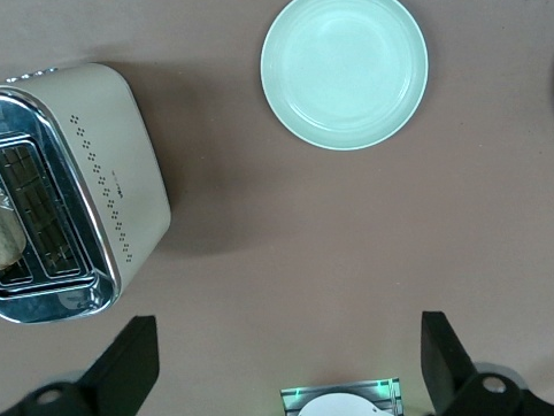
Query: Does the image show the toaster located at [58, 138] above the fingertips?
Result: yes
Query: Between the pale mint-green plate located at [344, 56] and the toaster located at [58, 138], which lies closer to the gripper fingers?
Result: the toaster
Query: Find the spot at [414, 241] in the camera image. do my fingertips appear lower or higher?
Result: lower
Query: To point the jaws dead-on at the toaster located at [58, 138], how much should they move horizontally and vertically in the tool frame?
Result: 23.0 cm left; 5.5 cm up
